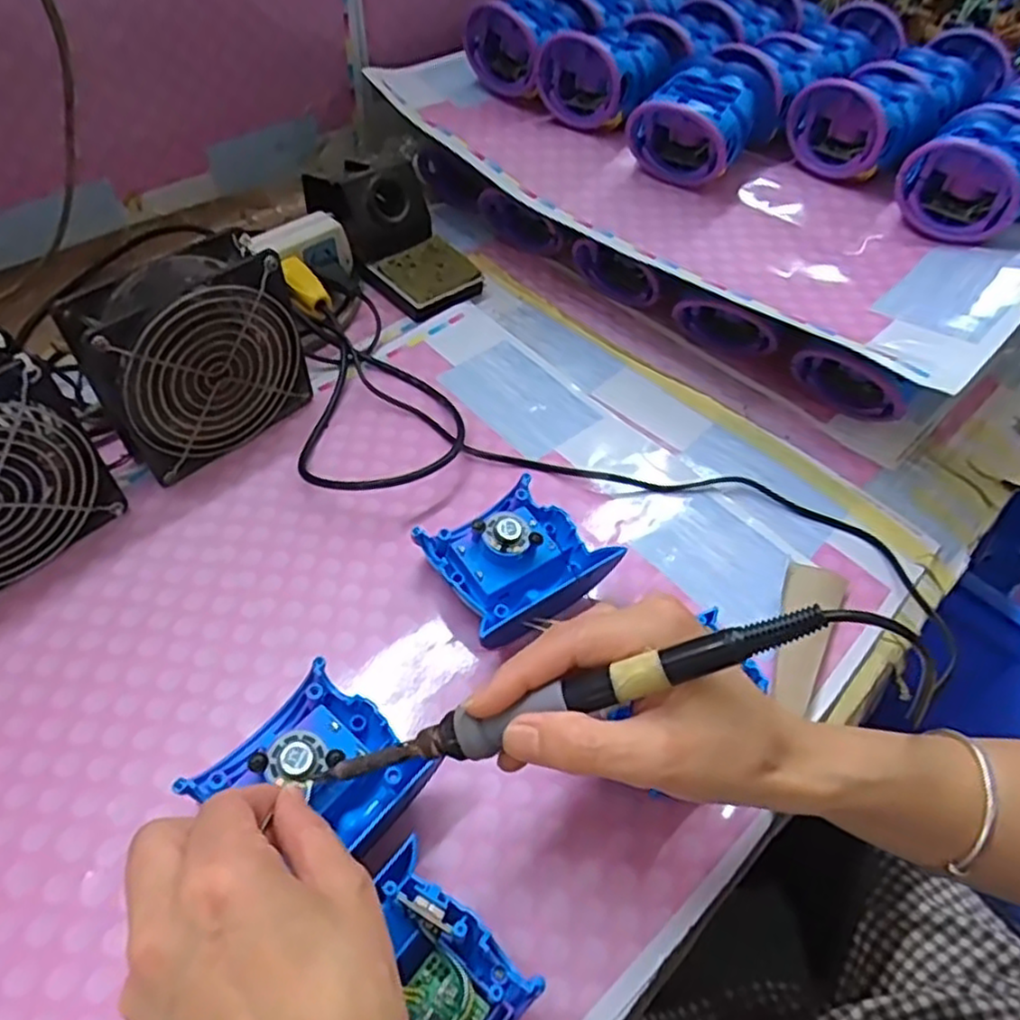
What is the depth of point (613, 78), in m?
0.558
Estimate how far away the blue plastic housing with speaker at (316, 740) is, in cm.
32.0
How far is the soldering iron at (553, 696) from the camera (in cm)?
26.7
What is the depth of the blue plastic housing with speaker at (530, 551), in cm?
40.1
